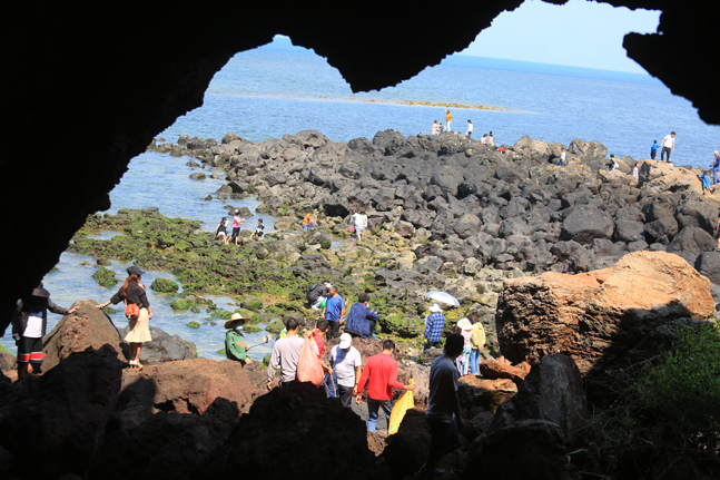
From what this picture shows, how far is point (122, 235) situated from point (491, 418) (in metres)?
19.5

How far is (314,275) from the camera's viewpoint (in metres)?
21.4

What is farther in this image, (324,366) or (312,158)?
(312,158)

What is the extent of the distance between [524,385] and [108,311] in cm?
1271

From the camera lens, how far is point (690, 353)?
23.8ft

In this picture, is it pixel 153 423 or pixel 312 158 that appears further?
pixel 312 158

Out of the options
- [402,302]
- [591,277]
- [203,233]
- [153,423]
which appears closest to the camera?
[153,423]

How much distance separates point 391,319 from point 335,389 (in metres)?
7.14

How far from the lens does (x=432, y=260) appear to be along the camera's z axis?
23312 mm

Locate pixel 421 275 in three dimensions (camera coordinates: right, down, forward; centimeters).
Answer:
(197, 115, 2139)

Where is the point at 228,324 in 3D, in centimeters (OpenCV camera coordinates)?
(-244, 157, 1230)

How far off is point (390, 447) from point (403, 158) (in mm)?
32227

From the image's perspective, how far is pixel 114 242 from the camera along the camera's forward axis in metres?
23.4

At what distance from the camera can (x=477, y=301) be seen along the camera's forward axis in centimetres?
1967

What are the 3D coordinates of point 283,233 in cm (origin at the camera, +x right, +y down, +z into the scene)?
(-306, -27, 2641)

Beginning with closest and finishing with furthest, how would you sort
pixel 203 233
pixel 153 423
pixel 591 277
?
pixel 153 423 < pixel 591 277 < pixel 203 233

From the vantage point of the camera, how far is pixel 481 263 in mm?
23766

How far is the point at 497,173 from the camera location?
35.4 meters

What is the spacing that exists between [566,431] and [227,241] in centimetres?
1894

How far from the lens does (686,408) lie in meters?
6.81

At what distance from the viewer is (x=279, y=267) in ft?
72.7

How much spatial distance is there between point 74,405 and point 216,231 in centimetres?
1924

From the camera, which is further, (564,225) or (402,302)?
(564,225)
